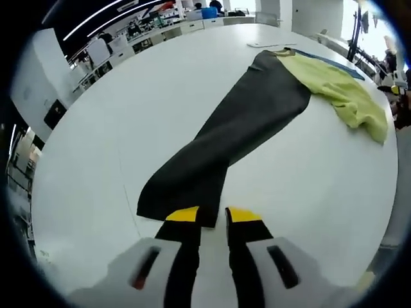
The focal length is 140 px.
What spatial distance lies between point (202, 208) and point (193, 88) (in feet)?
0.660

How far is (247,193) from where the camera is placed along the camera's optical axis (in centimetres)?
12.6

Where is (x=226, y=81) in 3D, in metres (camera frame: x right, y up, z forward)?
(0.027, 0.127, 0.227)

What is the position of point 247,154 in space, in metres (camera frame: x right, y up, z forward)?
(0.040, -0.004, 0.148)

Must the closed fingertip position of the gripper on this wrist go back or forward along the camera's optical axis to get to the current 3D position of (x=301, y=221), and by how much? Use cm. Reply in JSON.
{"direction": "back", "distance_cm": 2.4}

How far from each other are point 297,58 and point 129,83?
508mm

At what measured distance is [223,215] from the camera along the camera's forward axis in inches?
4.65

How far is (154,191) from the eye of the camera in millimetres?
136

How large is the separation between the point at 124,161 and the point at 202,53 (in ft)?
1.200

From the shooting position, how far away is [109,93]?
0.326 m

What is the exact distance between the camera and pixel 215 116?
18.3 cm

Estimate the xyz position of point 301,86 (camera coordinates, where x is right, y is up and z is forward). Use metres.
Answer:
(0.170, 0.120, 0.195)

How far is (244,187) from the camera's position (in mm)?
130

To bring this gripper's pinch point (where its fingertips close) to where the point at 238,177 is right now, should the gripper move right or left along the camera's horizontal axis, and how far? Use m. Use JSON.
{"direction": "right", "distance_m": 0.030}

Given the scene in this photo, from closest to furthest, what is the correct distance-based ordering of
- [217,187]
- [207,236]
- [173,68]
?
[207,236] → [217,187] → [173,68]

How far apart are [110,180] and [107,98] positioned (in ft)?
1.036

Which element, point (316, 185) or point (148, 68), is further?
point (148, 68)

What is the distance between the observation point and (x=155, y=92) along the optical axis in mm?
248

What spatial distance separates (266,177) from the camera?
0.431 feet

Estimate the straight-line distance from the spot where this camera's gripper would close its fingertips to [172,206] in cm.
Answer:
4.0

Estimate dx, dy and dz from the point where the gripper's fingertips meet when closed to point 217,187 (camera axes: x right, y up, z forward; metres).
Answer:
(0.009, 0.013, 0.009)

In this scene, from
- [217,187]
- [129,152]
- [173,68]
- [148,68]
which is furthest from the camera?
[148,68]

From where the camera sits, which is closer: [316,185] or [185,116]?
[316,185]

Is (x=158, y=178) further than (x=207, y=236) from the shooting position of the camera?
Yes

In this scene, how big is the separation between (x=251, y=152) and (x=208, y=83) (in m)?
0.158

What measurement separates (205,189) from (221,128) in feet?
0.257

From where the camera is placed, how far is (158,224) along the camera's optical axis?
0.393ft
